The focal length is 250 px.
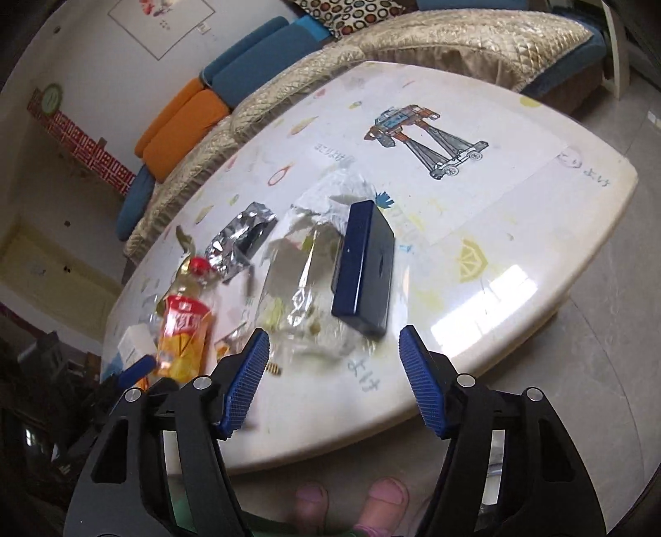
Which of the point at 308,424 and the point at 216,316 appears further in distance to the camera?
the point at 216,316

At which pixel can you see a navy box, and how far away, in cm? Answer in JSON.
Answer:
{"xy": [364, 264], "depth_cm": 16.0}

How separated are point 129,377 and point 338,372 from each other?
8.67 inches

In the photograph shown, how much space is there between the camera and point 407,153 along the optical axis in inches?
10.20

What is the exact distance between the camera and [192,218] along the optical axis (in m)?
0.528

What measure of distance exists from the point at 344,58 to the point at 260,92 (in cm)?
45.9

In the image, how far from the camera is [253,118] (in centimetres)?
96.3

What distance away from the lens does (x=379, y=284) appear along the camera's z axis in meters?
0.175

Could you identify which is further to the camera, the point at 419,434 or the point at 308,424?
the point at 419,434

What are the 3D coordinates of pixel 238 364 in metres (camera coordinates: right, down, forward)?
(-0.036, 0.035, 0.085)

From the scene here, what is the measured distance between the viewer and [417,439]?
47.6 centimetres

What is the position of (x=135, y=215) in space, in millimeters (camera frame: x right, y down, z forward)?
(-1235, -331, 1188)

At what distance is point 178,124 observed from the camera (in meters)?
1.297

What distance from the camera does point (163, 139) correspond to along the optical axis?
132.1cm

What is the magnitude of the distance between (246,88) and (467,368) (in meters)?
1.807

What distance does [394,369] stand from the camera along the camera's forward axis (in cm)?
16.8

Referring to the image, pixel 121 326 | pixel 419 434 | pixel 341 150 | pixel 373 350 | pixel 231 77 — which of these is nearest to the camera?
pixel 373 350

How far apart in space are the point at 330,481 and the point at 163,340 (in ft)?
1.944
